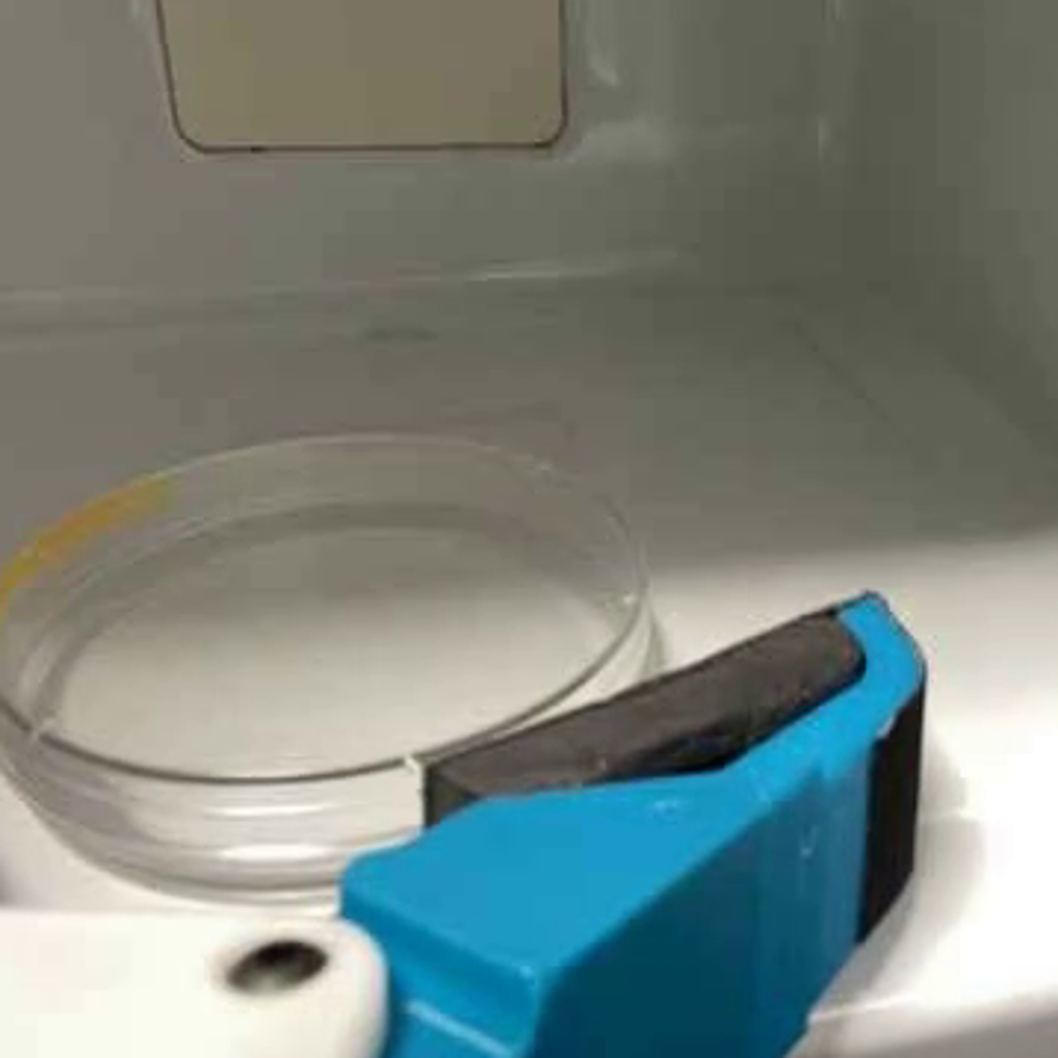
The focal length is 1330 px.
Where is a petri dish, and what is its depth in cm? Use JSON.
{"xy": [229, 654], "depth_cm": 21.9}
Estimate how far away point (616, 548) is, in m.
0.23
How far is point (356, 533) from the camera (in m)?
0.25
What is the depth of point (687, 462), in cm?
30.2
